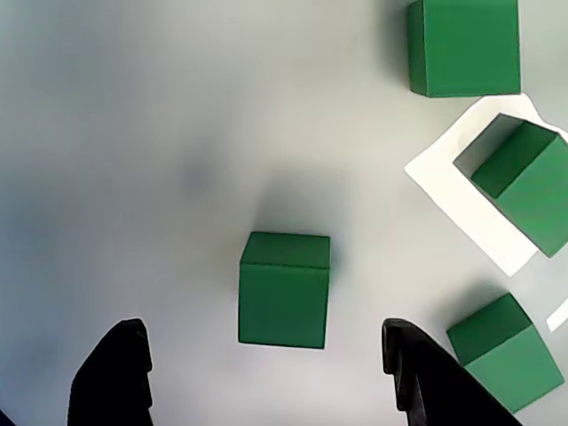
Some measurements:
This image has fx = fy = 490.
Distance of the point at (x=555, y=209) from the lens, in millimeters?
Maybe 111 mm.
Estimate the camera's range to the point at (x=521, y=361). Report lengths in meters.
Estimated at 0.122 m.
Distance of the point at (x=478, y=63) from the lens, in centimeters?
Maybe 10.1 cm.
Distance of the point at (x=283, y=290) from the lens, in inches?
It's about 4.5 in away.
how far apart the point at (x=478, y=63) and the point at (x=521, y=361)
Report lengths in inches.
Best guess: 3.2 in.
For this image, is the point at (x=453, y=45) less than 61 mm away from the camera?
No.
